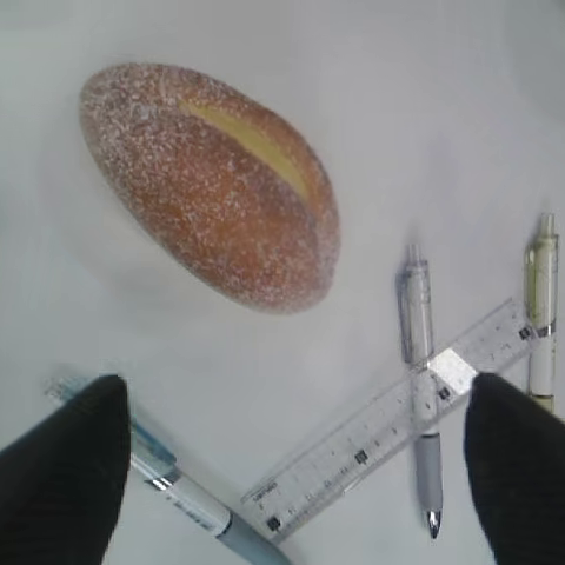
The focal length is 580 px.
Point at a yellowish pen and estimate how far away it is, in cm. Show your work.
Pixel: (542, 306)
Edge pixels: (525, 312), (556, 312)
Apparent size = 556 - 525 = 31 px
True size ≈ 1.7 cm
Distance from the camera = focal length * true size / apparent size = 580 * 1.7 / 31 = 31.8 cm
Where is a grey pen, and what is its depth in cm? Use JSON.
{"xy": [420, 389], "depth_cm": 27.7}
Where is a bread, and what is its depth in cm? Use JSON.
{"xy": [210, 188], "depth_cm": 18.0}
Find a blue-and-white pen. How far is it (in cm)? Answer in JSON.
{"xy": [188, 499], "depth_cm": 24.0}
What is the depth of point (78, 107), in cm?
22.0
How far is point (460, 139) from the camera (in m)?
0.282
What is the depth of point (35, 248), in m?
0.220
